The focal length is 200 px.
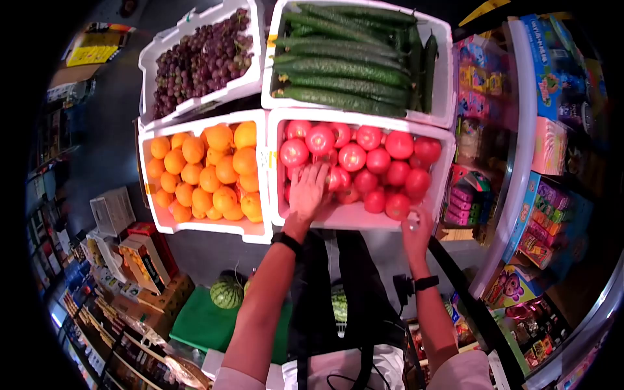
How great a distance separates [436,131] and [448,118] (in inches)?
2.79

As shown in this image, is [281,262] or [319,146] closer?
[281,262]

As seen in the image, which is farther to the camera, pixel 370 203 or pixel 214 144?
pixel 370 203

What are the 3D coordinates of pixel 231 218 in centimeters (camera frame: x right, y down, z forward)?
(-33.8, 5.1, 60.9)

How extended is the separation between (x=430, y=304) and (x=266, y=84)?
605 millimetres

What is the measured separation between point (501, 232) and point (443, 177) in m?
0.23

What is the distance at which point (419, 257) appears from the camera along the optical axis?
0.40m

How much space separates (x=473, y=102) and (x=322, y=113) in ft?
1.31

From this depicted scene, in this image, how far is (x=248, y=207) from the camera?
52.5cm

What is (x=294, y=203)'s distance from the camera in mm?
432

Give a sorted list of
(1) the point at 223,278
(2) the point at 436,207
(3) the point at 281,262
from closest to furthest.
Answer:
(3) the point at 281,262, (2) the point at 436,207, (1) the point at 223,278

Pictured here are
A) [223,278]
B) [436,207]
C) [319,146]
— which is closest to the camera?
[319,146]

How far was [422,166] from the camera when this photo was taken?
1.673ft

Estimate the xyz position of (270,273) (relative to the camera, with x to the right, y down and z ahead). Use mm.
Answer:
(-104, 118, 310)

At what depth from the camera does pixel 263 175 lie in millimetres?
473

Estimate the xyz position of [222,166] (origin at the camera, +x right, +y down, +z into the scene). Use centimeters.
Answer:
(-30.2, -10.3, 48.3)

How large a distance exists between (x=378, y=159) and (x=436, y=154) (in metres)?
0.16

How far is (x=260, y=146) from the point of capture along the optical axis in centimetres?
44.4

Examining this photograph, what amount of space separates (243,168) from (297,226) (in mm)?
211

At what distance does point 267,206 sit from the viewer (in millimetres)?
504

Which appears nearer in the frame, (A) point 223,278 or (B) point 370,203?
(B) point 370,203

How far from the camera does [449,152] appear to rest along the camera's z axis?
441mm

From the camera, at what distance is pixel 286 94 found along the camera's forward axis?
1.285 ft
